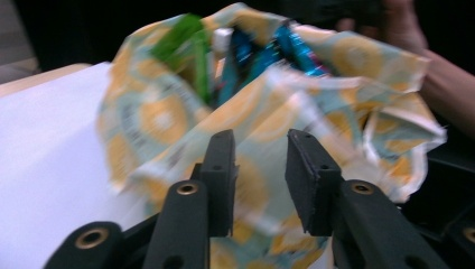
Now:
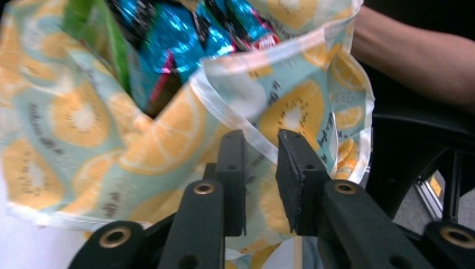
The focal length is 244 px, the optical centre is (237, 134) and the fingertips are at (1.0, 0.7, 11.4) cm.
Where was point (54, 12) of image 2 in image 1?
[152, 43]
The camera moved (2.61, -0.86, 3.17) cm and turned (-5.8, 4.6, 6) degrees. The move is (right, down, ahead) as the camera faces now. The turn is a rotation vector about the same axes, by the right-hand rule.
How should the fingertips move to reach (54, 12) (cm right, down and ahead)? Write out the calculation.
Match in image 1: (152, 43)
Lens distortion: small
Without the rotation = (152, 43) rotated by (5.8, -4.6, -6) degrees = (114, 21)
Disparity in x = 114 - 54 = 60 px
Pixels from centre = 114 - 237 = -123 px
Depth = (focal length * move right - pixels from centre * move ahead) / disparity = (244 * 2.61 - (-123) * 3.17) / 60 = (636.84 - (-389.91)) / 60 = 1026.75 / 60 = 17.1 cm
Right of the camera ≈ -13.0 cm
Down from the camera ≈ -8.6 cm
From the fingertips = (right, down, depth) - fingertips = (-13.0, -8.6, 17.1) - (1.0, 0.7, 11.4) = (-14.0, -9.3, 5.7) cm
Would closing now pinch that exact spot? no
